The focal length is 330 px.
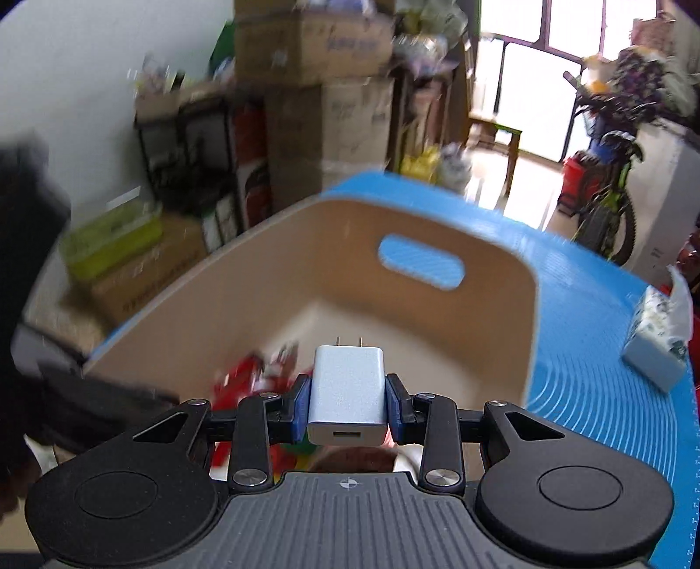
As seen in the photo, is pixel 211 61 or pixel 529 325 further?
pixel 211 61

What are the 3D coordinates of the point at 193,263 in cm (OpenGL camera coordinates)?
(-49.4, 13.9, -94.6)

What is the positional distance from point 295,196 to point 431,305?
0.89 meters

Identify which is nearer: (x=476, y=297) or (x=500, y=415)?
(x=500, y=415)

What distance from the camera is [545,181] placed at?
2.03m

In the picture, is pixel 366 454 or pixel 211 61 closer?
pixel 366 454

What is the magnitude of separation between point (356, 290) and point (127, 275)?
74.2 cm

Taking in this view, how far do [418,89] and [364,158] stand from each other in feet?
1.94

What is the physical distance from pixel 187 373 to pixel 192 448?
16.7 cm

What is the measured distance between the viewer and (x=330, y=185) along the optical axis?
99.0 cm

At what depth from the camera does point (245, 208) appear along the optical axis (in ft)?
3.68

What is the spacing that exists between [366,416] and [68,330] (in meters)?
0.92

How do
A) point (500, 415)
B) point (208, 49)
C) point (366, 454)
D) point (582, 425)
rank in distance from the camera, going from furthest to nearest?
point (208, 49), point (582, 425), point (366, 454), point (500, 415)

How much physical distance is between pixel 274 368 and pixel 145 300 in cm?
77.7

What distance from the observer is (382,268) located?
1.000 feet

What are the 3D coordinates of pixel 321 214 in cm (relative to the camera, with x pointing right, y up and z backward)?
(-2.4, 8.2, -28.0)

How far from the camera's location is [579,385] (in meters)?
0.27

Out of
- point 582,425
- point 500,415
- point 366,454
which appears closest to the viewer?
point 500,415

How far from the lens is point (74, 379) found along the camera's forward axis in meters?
0.10

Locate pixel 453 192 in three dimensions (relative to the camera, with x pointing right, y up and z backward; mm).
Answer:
(561, 619, -1624)

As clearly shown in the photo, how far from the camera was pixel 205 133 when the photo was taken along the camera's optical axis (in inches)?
37.64

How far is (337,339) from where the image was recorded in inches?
12.28

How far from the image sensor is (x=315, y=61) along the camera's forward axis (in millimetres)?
676
